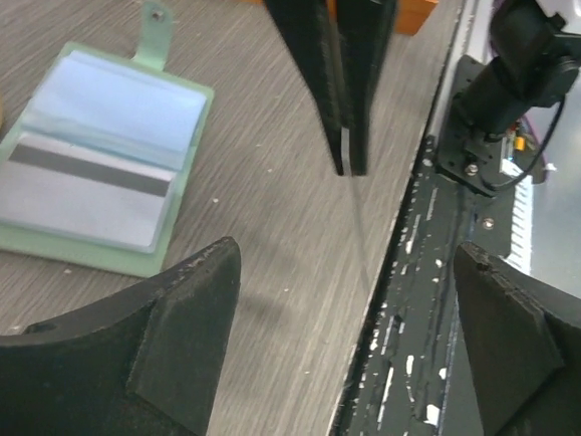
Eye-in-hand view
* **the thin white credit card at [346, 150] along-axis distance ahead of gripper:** 4.2 cm.
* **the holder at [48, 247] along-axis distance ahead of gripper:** 4.7 cm.
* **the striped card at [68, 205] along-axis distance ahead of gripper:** 7.2 cm.
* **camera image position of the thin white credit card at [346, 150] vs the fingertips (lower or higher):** Higher.
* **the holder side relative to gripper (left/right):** Left.
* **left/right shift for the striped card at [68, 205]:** 16.0 cm left.
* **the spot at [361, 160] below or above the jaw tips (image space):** Above.
